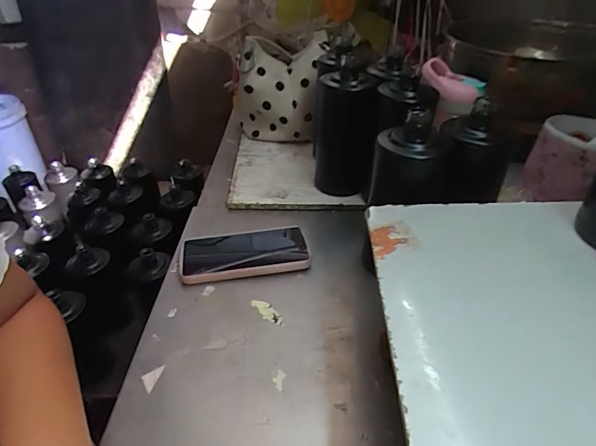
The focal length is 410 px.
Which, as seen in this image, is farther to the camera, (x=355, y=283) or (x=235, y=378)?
(x=355, y=283)

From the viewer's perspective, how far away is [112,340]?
0.801 meters

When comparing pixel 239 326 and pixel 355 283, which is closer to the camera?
pixel 239 326

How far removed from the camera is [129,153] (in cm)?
178.7

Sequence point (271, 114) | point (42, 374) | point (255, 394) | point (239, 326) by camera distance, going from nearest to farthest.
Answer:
1. point (42, 374)
2. point (255, 394)
3. point (239, 326)
4. point (271, 114)

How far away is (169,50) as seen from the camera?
5.474 ft

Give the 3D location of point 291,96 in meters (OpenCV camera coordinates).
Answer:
(-0.012, -0.216, 0.701)

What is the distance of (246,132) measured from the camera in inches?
30.70

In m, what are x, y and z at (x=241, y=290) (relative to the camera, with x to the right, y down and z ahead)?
(-0.067, 0.081, 0.486)

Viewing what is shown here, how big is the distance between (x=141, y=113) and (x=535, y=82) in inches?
56.65

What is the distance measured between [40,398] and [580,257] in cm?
42.3

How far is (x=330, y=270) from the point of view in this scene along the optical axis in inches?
20.28

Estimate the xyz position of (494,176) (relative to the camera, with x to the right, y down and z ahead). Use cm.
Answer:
(21.7, -5.1, 45.7)

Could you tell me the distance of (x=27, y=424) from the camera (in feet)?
0.860

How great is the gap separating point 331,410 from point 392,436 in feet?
0.181

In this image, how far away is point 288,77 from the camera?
68.2 centimetres

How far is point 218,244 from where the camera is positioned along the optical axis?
1.781 feet

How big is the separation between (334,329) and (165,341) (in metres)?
0.180

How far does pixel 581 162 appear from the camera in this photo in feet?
1.689

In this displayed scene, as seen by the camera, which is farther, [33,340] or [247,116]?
[247,116]

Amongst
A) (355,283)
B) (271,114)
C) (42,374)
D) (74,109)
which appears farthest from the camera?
(74,109)

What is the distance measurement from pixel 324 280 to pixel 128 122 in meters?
1.467

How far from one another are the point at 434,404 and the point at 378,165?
0.772 ft
